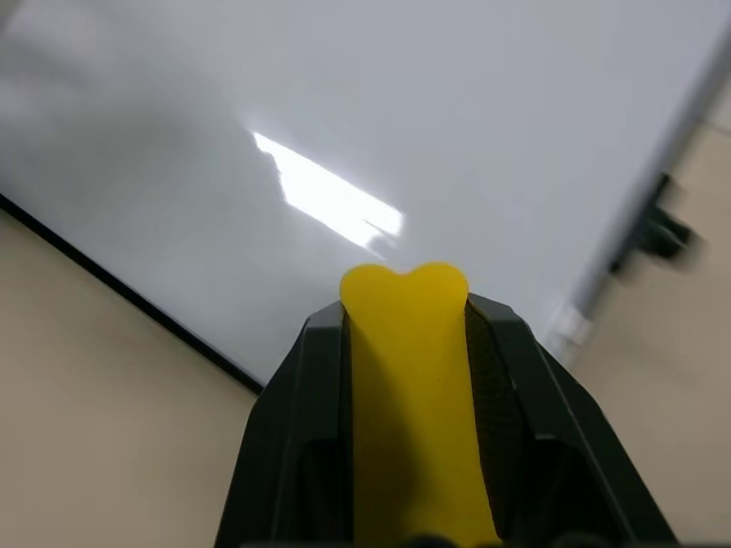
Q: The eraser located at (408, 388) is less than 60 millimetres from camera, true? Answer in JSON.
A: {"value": false}
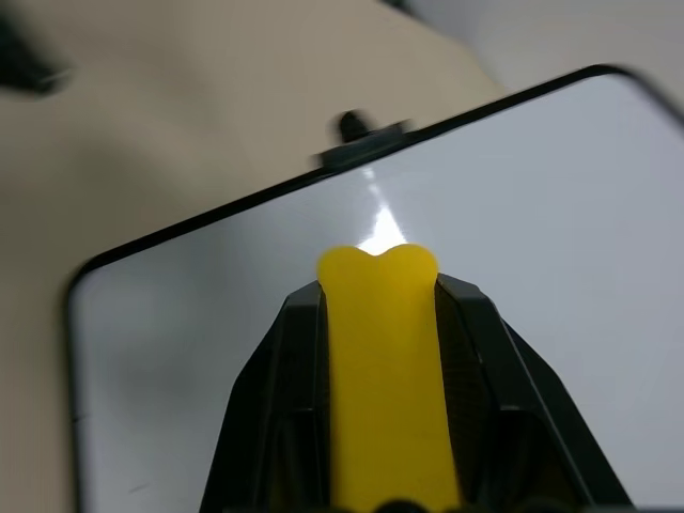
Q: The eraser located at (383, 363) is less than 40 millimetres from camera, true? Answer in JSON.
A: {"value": false}
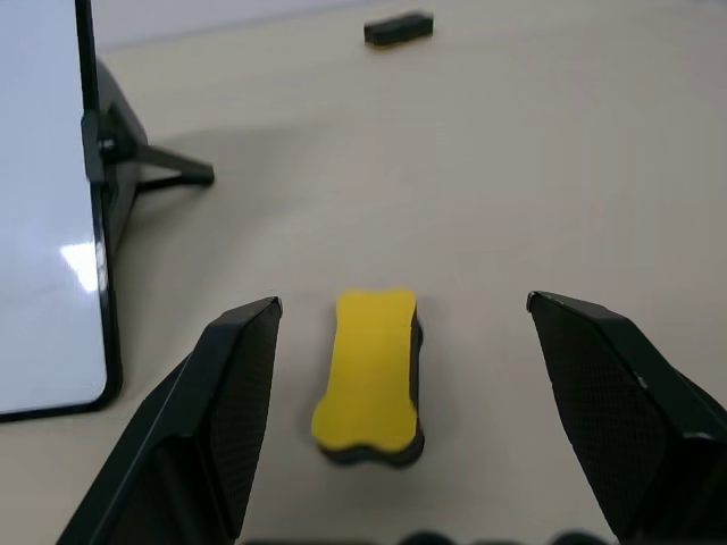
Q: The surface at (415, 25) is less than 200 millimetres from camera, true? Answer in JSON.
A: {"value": false}
